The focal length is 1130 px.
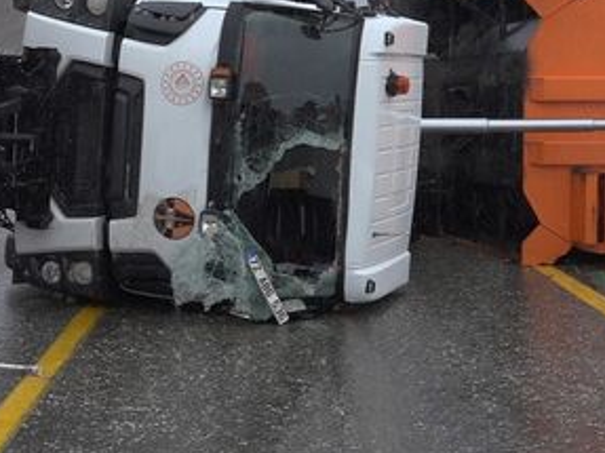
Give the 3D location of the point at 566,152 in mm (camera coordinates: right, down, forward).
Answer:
(1998, -563, 8632)

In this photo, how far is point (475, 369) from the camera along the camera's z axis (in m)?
5.72

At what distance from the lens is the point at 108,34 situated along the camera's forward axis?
648 cm

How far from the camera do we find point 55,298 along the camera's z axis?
7.27 m

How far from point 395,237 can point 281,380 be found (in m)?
1.82

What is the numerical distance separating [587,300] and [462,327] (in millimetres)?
1300

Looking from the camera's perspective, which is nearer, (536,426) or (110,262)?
(536,426)

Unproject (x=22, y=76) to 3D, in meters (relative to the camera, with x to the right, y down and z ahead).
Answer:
(-1.68, -0.89, 6.65)

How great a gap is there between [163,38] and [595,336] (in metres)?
2.98

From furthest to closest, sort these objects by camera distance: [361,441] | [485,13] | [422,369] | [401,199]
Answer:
[485,13], [401,199], [422,369], [361,441]

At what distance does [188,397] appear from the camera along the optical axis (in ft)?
16.8

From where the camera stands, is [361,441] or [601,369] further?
[601,369]

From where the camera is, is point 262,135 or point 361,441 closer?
point 361,441

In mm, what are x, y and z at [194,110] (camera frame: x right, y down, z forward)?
(-605, -652, 6302)

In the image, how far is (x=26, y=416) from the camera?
478 centimetres

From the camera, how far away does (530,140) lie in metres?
8.68

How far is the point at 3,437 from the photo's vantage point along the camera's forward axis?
449cm

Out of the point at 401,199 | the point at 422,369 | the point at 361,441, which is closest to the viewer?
the point at 361,441

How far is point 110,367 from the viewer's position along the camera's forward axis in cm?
558

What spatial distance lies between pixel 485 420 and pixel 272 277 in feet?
6.54

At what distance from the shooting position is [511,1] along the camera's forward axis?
935 cm

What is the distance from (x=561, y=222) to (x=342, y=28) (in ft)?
10.2

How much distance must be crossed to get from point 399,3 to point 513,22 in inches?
77.3
